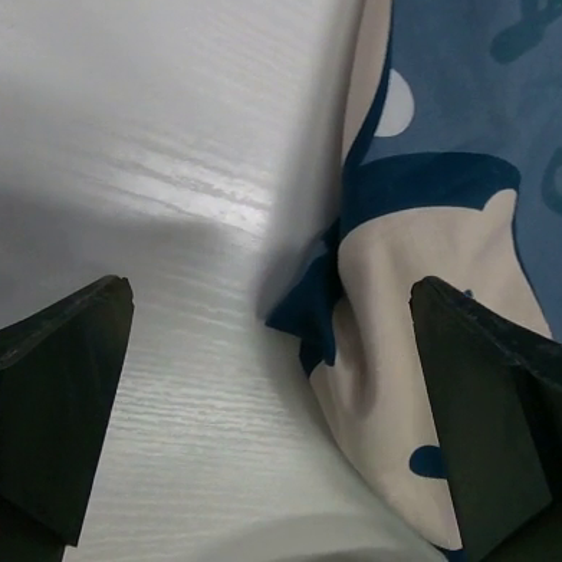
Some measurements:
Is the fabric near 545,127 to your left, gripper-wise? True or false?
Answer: false
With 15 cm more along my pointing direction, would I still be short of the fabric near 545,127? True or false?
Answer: false
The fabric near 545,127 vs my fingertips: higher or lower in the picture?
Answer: higher
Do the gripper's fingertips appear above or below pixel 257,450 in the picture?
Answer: above
